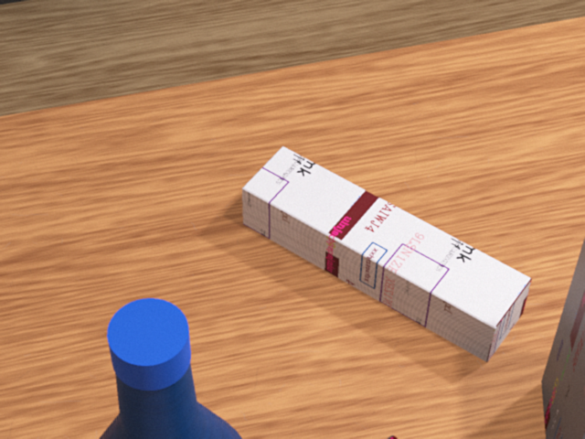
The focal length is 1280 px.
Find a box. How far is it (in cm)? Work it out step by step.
Location: (386, 252)
Opposite edges: (254, 176), (515, 324)
Size in pixels = sqrt((515 - 254)^2 + (324 - 176)^2) = 300 px
Physical size: about 19.9 cm
Distance = focal length * physical size / size in pixels = 1280 * 19.9 / 300 = 84.9 cm
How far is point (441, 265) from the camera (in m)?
0.821
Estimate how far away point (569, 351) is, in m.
0.726
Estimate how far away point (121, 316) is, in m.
0.477
